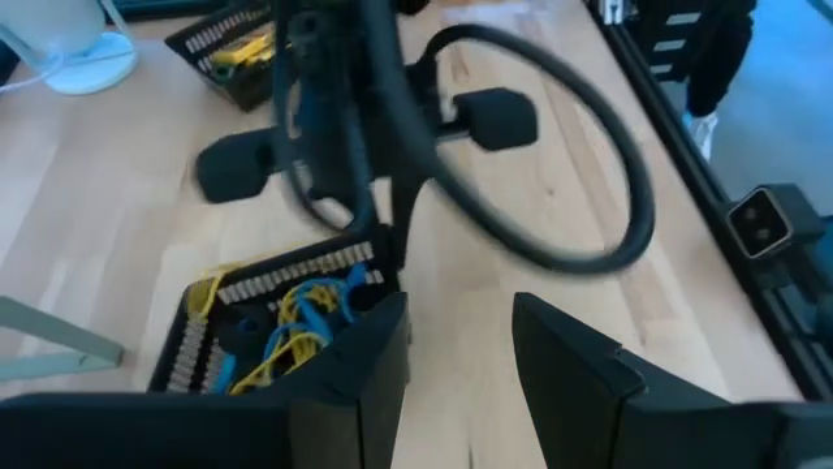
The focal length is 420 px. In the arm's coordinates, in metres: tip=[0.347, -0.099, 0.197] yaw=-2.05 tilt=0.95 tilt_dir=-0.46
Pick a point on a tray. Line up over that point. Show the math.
Tray: at (280, 332)
Where the gripper would land: (445, 442)
Error right in the picture ≈ -0.109 m
Error up in the picture ≈ 0.060 m
Picture right, in the arm's axes = (cos(yaw), sin(yaw)) = (cos(-2.05), sin(-2.05)) = (-0.461, -0.887)
Picture up, in the arm's axes = (-sin(yaw), cos(yaw)) = (0.887, -0.461)
Move = error right · picture right + error up · picture up = -0.109 · (-0.461, -0.887) + 0.060 · (0.887, -0.461) = (0.103, 0.069) m
Target = tip + move = (0.347, -0.099) + (0.103, 0.069) = (0.450, -0.030) m
Length of the move = √(0.103² + 0.069²) = 0.124 m
Already lined up (within 0.02 m)? 0.124 ≥ 0.02, so no
